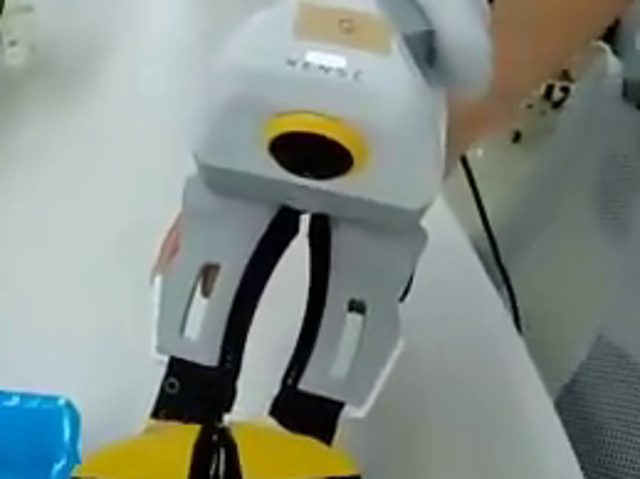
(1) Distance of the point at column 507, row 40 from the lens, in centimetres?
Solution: 26.2 cm
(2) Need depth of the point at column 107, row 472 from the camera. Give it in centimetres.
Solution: 8.4 cm
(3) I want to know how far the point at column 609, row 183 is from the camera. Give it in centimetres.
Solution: 34.6 cm
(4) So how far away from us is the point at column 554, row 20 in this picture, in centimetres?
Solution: 26.5 cm
